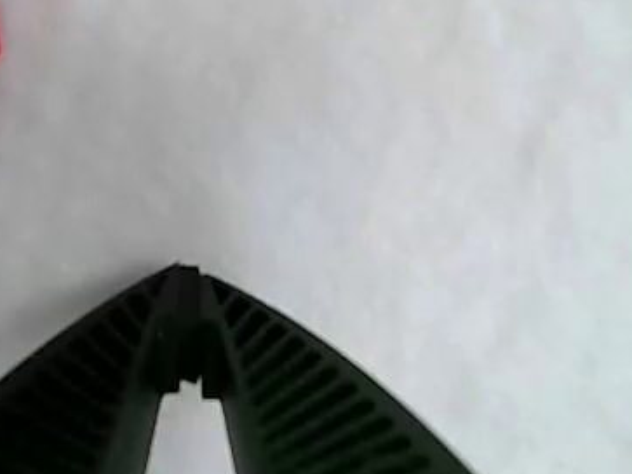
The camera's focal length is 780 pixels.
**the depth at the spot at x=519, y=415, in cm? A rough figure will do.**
14

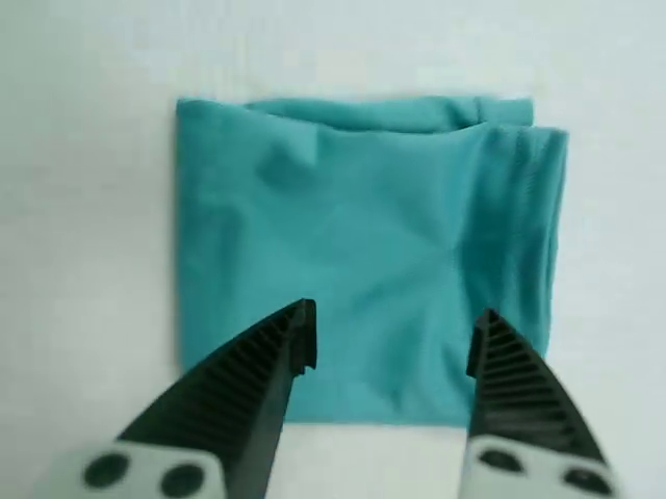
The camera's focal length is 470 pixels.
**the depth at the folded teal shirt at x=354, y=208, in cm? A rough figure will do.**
20

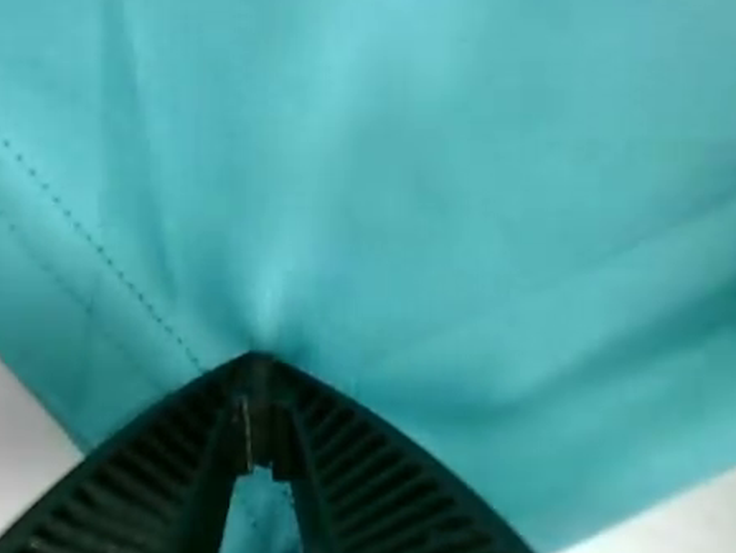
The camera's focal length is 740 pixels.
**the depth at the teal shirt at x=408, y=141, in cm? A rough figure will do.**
12

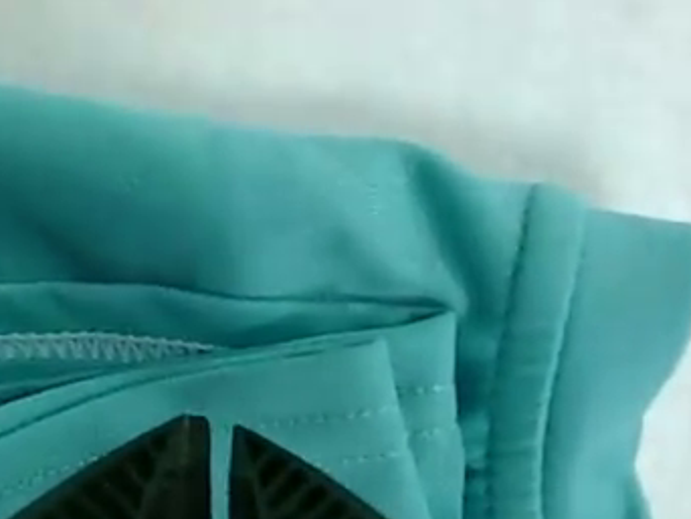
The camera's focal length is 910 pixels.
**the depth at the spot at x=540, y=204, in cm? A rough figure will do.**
14

